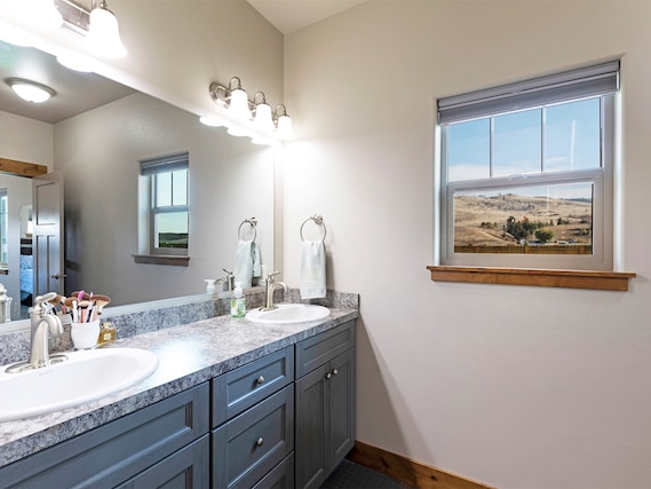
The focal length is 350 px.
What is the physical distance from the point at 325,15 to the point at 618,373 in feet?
7.77

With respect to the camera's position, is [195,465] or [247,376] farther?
[247,376]

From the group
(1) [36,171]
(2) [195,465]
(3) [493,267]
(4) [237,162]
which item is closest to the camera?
(2) [195,465]

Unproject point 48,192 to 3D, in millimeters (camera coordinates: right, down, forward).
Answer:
(-1039, -193, 1307)

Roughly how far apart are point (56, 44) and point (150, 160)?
0.53 meters

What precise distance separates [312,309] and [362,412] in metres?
0.66

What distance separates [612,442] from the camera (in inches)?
58.6

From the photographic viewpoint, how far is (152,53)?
1.53 meters

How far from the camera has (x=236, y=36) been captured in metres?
1.96

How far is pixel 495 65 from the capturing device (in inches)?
66.7

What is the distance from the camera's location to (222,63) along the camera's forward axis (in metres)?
1.87

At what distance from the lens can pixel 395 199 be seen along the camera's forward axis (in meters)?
1.94

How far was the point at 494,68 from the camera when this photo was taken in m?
1.70

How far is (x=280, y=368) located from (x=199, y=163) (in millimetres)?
1112

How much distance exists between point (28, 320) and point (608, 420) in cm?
226

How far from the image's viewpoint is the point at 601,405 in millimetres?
1509

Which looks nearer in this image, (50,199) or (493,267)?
(50,199)

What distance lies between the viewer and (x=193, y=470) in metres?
1.07

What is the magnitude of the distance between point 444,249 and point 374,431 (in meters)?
1.10

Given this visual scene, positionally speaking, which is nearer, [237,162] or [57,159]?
[57,159]

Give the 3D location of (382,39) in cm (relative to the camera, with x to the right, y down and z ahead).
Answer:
(32, -115, 199)

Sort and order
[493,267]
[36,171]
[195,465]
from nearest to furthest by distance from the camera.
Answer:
[195,465], [36,171], [493,267]

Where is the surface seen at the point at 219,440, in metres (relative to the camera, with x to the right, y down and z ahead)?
(-0.35, 0.64, 1.15)
